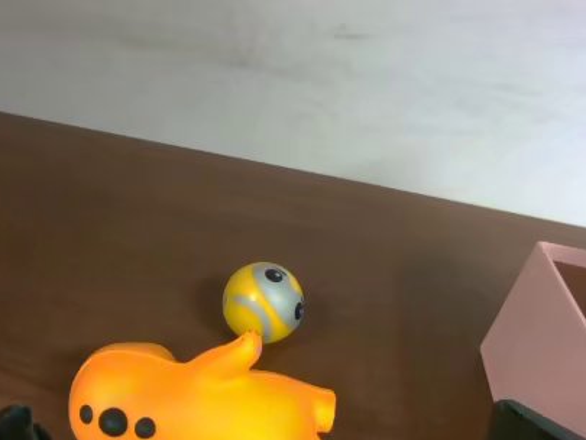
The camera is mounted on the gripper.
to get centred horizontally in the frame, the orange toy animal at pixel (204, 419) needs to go right.
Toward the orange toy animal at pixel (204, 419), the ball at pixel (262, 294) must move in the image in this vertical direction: down.
